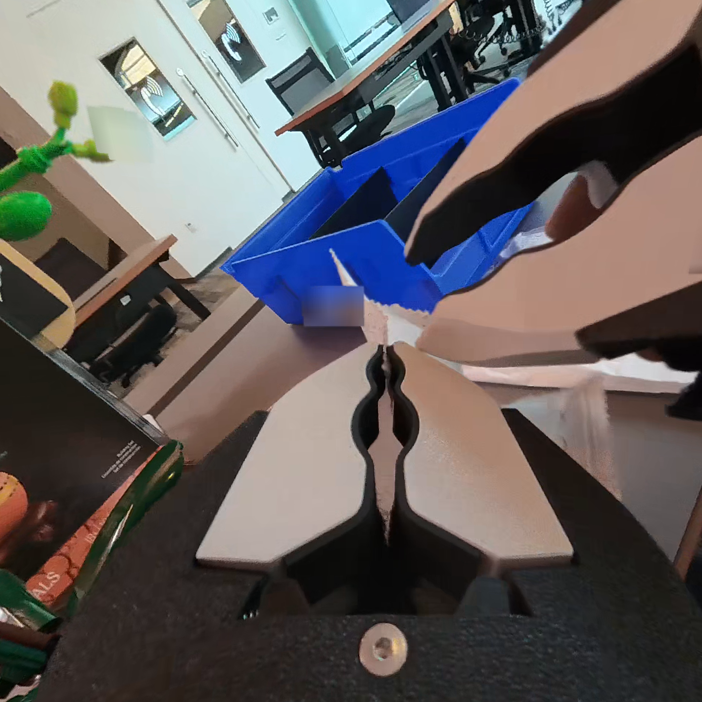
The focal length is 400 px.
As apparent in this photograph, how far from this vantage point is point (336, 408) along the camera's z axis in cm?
9.6

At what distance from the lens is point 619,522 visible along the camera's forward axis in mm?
63

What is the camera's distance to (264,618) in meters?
0.05

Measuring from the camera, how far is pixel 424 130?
426 millimetres

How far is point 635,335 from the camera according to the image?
0.07 meters

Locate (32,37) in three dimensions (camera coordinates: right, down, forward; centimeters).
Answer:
(-263.7, -262.1, 376.8)

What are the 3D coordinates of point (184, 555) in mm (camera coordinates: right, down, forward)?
(-27, 34, 66)

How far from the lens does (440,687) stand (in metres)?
0.04

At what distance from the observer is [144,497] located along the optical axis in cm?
18.6

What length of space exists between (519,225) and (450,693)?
1.294 ft

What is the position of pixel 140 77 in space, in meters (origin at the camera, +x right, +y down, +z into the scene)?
(-2.003, -2.631, 4.228)

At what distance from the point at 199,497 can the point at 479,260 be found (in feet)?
0.91

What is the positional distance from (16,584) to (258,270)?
30.4 centimetres

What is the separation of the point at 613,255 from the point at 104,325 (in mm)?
1874

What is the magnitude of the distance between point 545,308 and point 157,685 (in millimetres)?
87

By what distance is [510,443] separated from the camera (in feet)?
0.27

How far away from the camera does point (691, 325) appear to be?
0.195 ft

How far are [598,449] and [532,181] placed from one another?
14.1 cm
